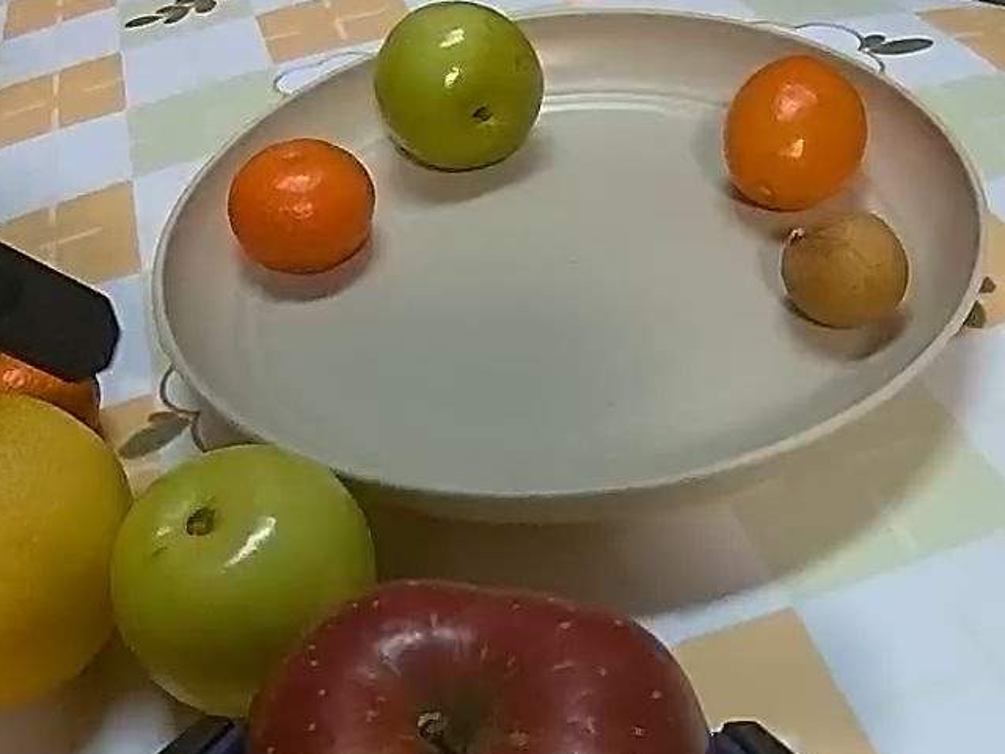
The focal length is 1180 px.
With the camera turning leftward, would whatever is at the centre of the current view leave the shot later or earlier than the small brown fruit at [845, 270]?
later
In this frame rotated by 180 degrees, is the green apple to the right or left of the small brown fruit at [845, 270]?
right
